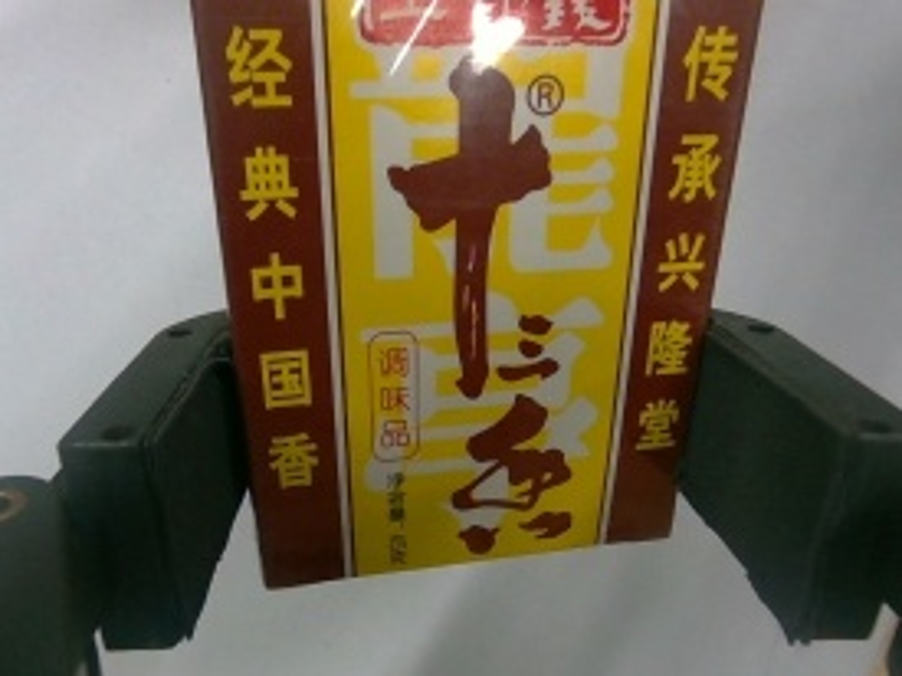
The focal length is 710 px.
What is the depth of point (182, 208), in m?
0.213
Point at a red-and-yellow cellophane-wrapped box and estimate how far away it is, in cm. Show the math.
Location: (473, 152)
Opposite edges: (231, 293), (710, 293)
Size in the image = 710 - 231 = 479 px
Real size ≈ 5.6 cm
Distance = focal length · real size / size in the image = 710 · 5.6 / 479 = 8.3 cm
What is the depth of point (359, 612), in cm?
15.9
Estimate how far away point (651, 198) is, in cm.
8.2
